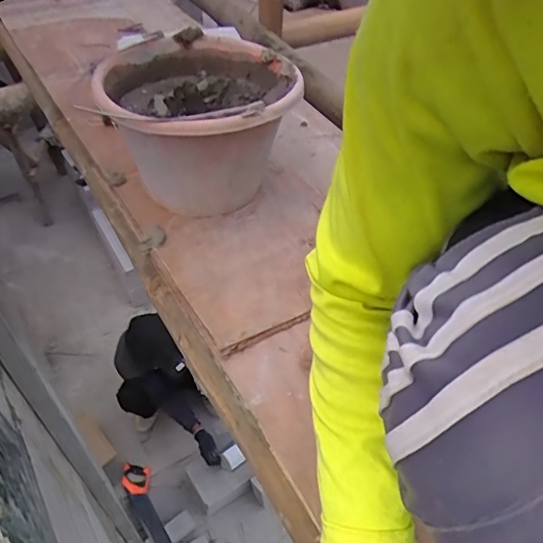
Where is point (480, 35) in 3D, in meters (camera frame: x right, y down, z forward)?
(0.072, -0.081, 0.171)

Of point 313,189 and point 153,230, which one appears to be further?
point 313,189

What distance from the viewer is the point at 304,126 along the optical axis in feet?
2.688

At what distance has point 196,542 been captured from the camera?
7.006 ft

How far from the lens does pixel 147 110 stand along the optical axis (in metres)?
0.589

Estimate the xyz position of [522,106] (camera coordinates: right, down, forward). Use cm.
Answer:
(9.2, -6.1, 18.3)

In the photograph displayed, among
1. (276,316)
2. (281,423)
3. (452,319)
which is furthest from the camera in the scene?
(276,316)

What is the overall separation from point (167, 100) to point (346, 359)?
1.492 ft

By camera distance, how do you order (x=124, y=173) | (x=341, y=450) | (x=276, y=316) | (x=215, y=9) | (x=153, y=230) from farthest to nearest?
(x=215, y=9) → (x=124, y=173) → (x=153, y=230) → (x=276, y=316) → (x=341, y=450)

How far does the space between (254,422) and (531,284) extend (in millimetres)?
362

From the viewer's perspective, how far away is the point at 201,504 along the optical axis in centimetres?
221.6

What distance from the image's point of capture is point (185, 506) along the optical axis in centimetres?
222.5

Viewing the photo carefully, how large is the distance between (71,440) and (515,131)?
1162mm

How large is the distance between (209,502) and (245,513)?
207mm

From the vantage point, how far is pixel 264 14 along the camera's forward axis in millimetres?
1057

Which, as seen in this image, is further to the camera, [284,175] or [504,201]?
[284,175]

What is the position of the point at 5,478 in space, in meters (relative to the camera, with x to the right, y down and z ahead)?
(-0.265, 0.206, 0.497)

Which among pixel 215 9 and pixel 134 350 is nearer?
pixel 215 9

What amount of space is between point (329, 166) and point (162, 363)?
1.304 m

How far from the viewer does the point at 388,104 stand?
225 millimetres

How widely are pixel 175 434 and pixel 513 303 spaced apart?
241.3 centimetres

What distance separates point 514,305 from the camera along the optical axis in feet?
0.513

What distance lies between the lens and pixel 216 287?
577 mm
